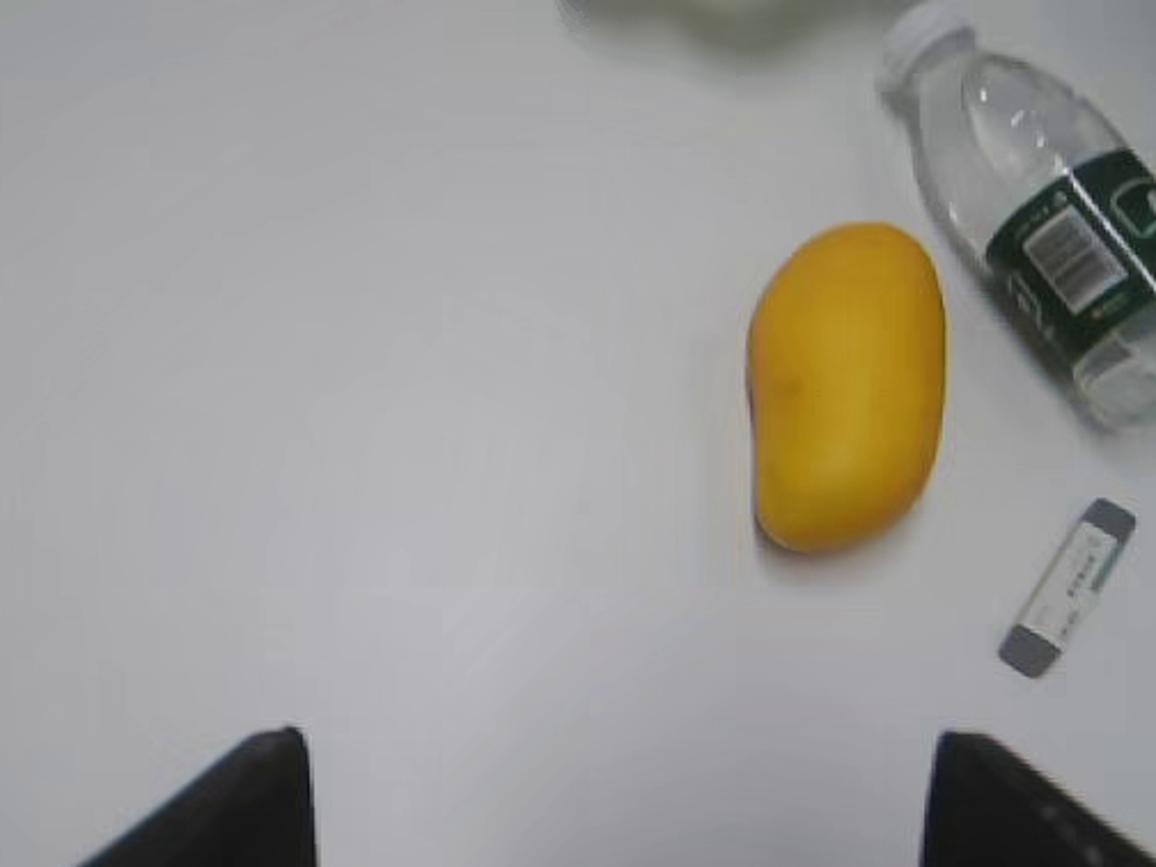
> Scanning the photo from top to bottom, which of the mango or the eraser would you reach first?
the mango
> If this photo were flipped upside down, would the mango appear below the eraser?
yes
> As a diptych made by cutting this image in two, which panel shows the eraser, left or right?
right
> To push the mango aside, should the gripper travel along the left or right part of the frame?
right
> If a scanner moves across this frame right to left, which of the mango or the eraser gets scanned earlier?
the eraser
